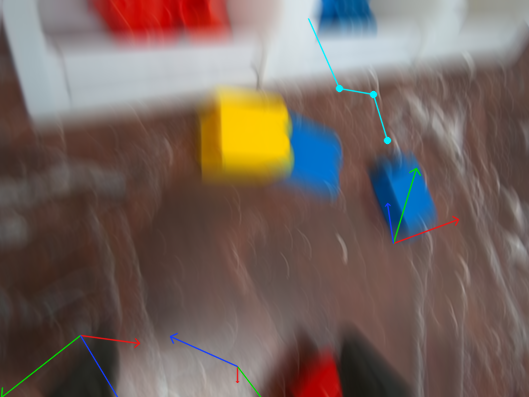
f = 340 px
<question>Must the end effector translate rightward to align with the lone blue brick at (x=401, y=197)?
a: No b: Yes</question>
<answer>b</answer>
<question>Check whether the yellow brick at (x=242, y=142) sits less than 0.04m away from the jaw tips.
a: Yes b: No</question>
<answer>b</answer>
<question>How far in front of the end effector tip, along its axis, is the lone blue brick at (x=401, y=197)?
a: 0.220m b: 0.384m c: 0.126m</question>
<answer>c</answer>
